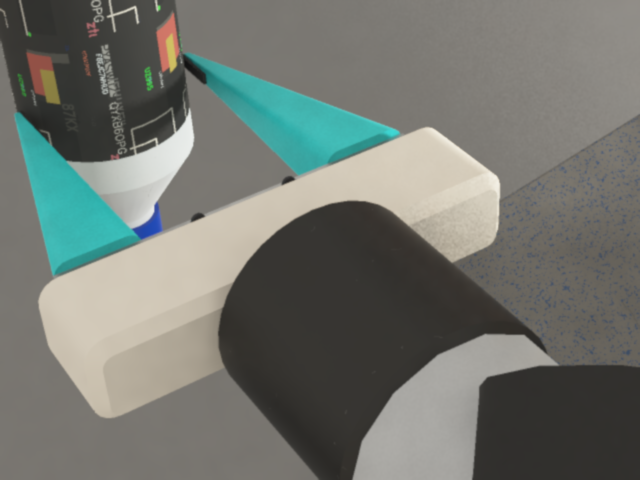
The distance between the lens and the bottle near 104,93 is fifty centimetres.
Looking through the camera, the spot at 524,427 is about thirty-one centimetres away.
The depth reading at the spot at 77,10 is forty-seven centimetres.
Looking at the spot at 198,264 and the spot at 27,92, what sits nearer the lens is the spot at 198,264.
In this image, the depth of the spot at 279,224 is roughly forty-three centimetres.
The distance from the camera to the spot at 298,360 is thirty-seven centimetres.
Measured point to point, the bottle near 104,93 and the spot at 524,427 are twenty-four centimetres apart.
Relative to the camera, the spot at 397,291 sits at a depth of thirty-seven centimetres.
